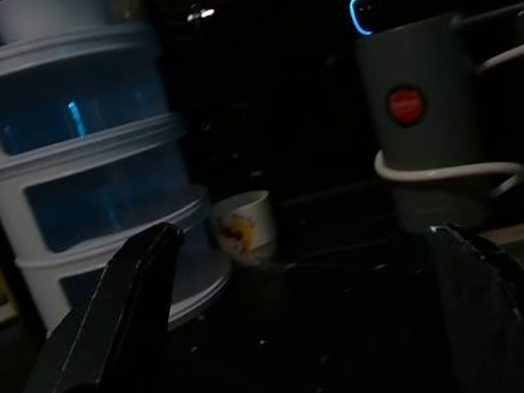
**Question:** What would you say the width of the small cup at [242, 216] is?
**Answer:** approx. 7.8 cm

